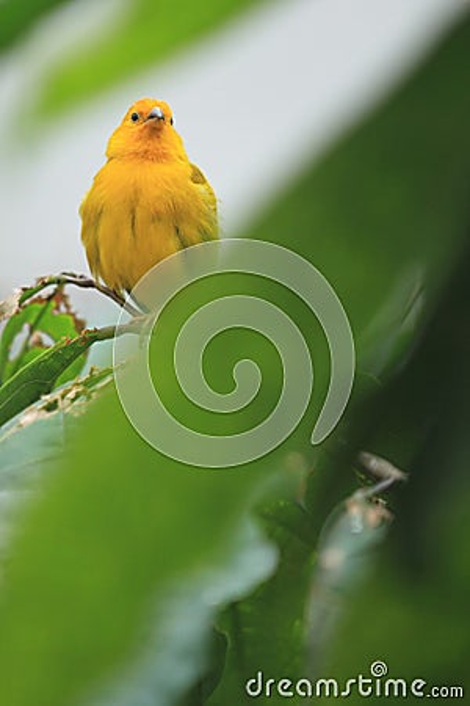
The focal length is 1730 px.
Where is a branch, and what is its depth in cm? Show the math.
Pixel: (82, 284)
Opposite edges: (24, 289), (141, 312)
Apparent span = √((141 - 24)² + (312 - 289)²) = 119 px
Real span ≈ 5.2 cm
Distance = focal length · real span / apparent span = 1730 · 5.2 / 119 = 75.6 cm
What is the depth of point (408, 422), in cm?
39.4
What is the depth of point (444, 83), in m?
0.371
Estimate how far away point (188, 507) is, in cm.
36.0
